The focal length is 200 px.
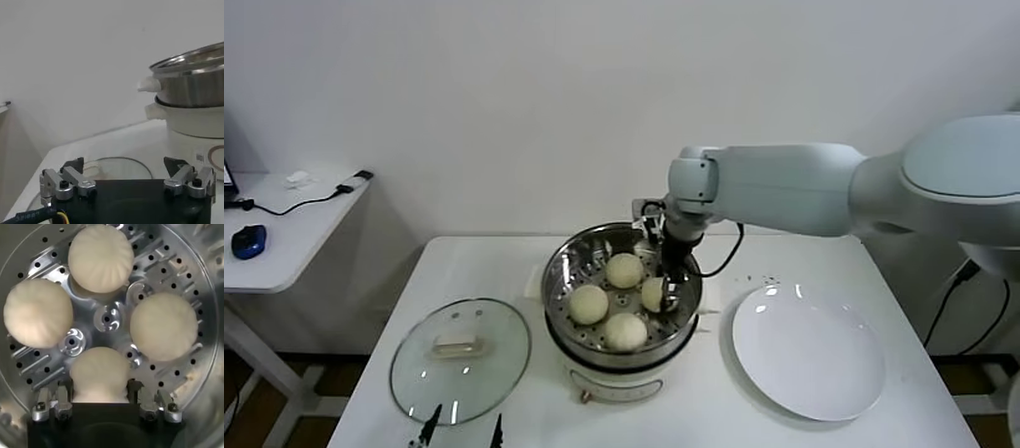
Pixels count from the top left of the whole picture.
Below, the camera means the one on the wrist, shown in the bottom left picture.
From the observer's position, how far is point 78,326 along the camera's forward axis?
241 mm

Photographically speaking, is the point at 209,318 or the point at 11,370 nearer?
the point at 11,370

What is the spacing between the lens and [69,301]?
8.34 inches

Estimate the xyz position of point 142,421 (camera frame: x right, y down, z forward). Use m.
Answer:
(0.022, 0.061, 0.145)

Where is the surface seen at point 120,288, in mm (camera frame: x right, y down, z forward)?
(9, -58, 248)

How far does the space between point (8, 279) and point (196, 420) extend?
0.832ft

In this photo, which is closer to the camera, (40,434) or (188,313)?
(40,434)

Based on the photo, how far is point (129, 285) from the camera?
25.0 cm

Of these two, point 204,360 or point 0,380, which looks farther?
point 204,360

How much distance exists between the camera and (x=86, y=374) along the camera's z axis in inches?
8.51

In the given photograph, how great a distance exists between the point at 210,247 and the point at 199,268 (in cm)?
2.8

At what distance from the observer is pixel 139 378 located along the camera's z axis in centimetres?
24.8

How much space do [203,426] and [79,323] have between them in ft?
0.54

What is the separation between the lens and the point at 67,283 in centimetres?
24.3

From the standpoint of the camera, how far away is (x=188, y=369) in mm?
250

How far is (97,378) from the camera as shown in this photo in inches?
8.41

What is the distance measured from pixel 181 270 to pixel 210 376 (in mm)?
133
